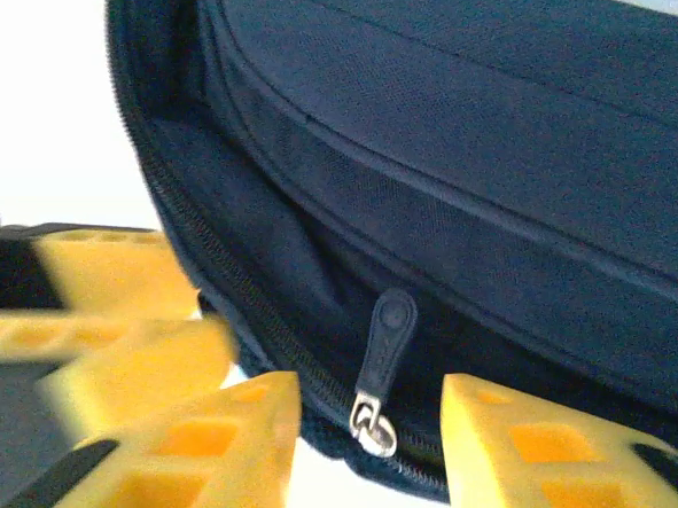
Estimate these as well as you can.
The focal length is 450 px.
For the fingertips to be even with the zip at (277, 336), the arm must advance 33 millimetres.
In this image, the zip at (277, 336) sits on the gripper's left.
